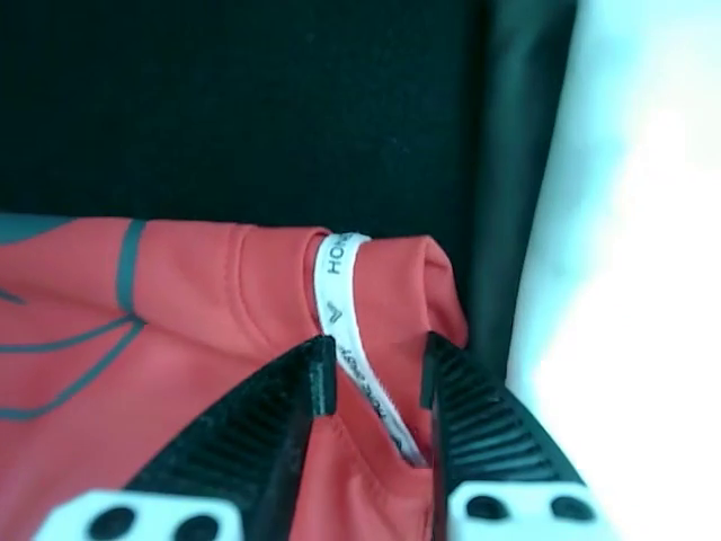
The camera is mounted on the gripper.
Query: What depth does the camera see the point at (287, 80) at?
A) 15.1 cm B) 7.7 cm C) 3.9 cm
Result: A)
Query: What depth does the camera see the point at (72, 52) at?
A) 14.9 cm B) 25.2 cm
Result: A)
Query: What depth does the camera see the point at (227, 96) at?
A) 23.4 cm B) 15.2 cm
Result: B)
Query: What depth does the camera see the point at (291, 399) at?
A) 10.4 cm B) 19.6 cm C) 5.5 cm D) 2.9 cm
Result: A)
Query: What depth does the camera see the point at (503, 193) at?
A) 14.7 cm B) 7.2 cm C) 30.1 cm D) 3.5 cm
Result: A)
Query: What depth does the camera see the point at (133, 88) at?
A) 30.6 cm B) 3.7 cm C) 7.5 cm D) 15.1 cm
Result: D)
